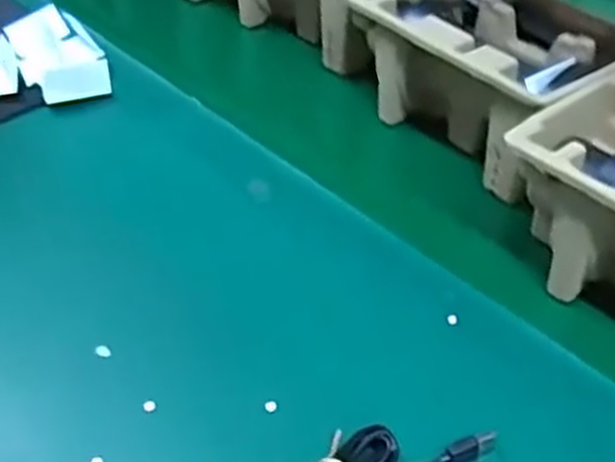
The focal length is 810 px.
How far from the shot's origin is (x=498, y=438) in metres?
0.466

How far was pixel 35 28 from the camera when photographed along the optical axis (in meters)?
0.753

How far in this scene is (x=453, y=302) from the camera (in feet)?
1.830

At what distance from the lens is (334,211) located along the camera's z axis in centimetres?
62.3

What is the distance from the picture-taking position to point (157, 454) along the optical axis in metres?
0.462

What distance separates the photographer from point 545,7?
67.7 centimetres

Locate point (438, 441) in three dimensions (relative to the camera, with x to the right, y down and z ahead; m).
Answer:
(0.075, 0.120, 0.468)

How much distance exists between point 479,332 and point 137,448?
229 mm

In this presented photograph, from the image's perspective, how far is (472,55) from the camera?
2.008ft

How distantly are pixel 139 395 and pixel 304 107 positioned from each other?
433mm

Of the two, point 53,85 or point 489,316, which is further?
point 53,85

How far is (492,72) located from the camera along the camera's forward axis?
1.926 ft

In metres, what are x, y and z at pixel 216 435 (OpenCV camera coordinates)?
(-0.054, 0.120, 0.475)

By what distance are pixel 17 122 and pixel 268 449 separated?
0.403 metres

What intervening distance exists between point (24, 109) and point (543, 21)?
1.503 ft

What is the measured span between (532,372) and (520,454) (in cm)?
6.2

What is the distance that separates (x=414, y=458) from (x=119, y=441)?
0.169 meters

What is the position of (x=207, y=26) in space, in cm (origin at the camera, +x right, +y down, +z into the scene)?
(-11.5, -23.2, 91.1)

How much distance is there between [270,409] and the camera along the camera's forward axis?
488 millimetres
